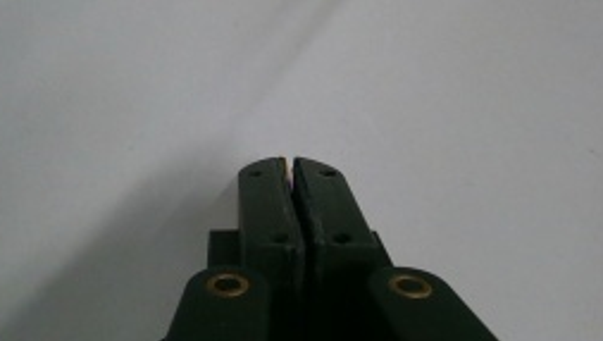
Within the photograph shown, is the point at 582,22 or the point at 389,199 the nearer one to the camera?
the point at 389,199

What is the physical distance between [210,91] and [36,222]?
5.8cm

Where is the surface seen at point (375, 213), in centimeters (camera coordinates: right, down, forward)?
(2.1, 1.3, 15.5)

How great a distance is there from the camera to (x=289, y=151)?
149 millimetres

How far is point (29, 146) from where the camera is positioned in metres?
0.113

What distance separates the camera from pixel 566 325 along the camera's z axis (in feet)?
0.578

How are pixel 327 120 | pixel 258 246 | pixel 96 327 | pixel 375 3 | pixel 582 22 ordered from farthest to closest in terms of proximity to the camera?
pixel 582 22
pixel 375 3
pixel 327 120
pixel 96 327
pixel 258 246

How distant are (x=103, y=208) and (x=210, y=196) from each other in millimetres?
27

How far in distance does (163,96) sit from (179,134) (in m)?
0.012

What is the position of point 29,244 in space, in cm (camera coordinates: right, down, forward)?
(-5.9, 1.6, 10.6)

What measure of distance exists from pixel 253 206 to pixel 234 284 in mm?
21

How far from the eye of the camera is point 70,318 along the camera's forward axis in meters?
0.105

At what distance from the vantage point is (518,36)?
0.746 ft

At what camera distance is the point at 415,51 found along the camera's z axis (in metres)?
0.192

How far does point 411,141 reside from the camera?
17.3 cm

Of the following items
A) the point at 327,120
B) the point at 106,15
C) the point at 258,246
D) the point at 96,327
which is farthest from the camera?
the point at 327,120

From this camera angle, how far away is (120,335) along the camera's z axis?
10.8cm

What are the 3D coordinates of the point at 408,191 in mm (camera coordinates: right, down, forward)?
(32, 7, 165)

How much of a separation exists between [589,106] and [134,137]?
0.195 metres

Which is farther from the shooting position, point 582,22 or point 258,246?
point 582,22

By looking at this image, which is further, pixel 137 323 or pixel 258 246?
pixel 137 323

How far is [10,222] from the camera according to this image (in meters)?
0.105
